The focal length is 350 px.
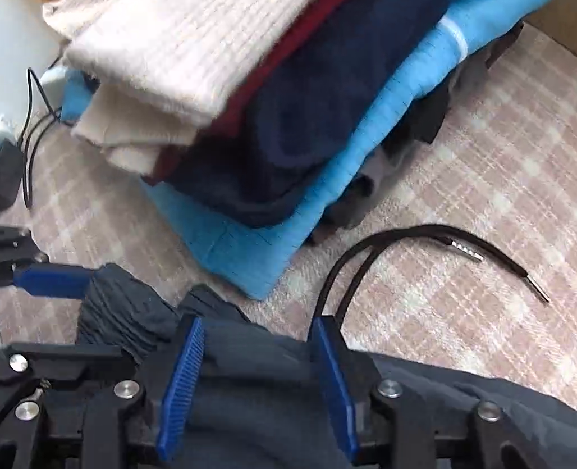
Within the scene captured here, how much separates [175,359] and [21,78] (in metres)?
0.40

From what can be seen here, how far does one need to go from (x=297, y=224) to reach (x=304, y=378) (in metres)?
0.06

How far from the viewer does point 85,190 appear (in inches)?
9.94

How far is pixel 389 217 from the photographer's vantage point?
18.4 cm

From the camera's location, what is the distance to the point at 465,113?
19.9 centimetres

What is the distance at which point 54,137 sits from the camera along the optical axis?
30.1 cm

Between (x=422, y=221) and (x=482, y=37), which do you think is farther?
(x=422, y=221)

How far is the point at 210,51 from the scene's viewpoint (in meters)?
0.10

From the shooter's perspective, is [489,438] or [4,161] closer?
[489,438]

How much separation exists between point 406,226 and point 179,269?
0.13 m

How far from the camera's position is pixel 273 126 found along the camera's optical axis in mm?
120

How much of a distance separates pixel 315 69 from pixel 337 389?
0.343 feet

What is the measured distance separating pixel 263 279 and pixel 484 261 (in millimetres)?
116

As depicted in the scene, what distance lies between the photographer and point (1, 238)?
122mm

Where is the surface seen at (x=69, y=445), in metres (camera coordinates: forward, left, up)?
(0.056, 0.049, -0.049)

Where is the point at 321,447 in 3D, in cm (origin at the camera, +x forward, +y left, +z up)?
(13.1, -1.7, -9.3)

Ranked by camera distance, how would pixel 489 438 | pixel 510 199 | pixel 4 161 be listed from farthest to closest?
pixel 4 161 > pixel 510 199 > pixel 489 438

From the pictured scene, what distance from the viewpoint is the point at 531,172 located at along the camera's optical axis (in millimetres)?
173

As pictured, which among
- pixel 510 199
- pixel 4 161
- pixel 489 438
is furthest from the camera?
pixel 4 161

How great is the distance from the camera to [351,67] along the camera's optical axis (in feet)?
0.38

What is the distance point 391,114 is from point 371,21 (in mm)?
39

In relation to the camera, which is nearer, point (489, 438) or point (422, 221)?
point (489, 438)

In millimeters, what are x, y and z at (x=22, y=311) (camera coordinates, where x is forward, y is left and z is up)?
(219, 219, -65)
